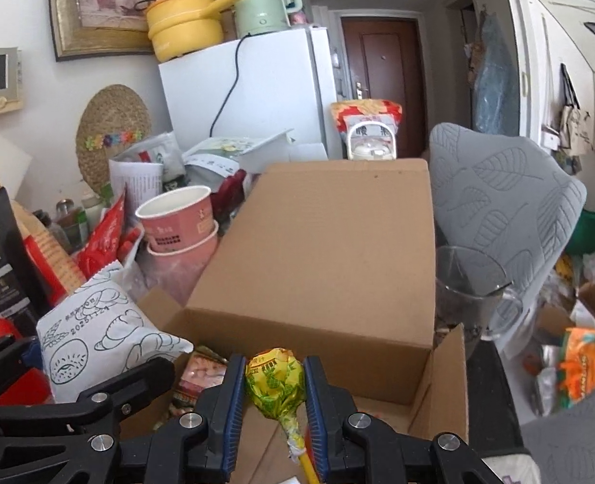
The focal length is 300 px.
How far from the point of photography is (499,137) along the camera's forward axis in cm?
46.6

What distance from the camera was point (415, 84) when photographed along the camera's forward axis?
300.7cm

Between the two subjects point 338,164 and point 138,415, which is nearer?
point 138,415

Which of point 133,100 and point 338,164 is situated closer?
point 338,164

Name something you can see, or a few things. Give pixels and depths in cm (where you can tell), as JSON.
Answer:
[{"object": "yellow-green wrapped lollipop", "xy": [273, 379], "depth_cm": 9.8}, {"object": "white fridge", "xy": [246, 95], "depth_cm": 75.9}, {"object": "box", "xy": [329, 264], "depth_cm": 27.3}, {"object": "glass mug", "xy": [469, 289]}]

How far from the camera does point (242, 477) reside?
18.5 centimetres

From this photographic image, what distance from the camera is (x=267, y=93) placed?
2.472 ft

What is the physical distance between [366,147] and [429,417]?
0.469 meters

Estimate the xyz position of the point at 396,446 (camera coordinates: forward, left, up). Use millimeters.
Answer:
(59, -27, -50)

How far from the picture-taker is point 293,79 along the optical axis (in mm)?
732

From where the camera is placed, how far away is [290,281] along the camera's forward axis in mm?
269

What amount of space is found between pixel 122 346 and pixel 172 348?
25 mm

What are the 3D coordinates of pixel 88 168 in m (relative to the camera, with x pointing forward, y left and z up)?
(0.429, 0.369, 0.148)

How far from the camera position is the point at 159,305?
9.97 inches

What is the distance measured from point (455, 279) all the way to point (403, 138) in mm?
3531

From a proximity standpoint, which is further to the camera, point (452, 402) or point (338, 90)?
point (338, 90)

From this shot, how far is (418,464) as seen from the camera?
0.184 feet

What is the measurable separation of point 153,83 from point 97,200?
1.762ft
